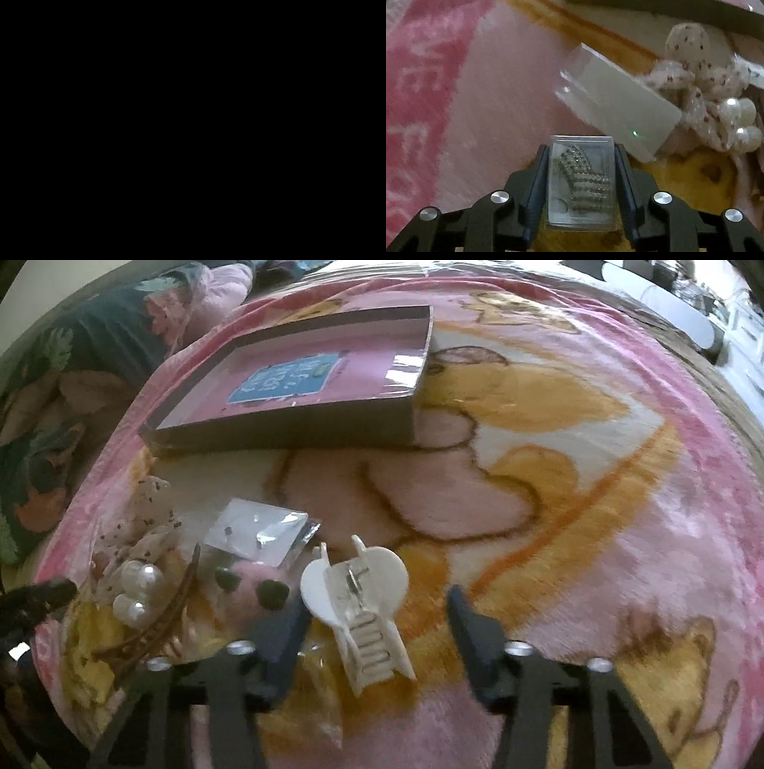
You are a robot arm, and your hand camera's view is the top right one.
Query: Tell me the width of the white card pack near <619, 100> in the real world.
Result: 40 mm
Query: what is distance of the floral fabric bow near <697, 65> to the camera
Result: 176 mm
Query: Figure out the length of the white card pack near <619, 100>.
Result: 82 mm
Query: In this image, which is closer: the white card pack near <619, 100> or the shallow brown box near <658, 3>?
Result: The white card pack
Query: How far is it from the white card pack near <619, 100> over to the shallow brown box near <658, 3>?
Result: 145 mm
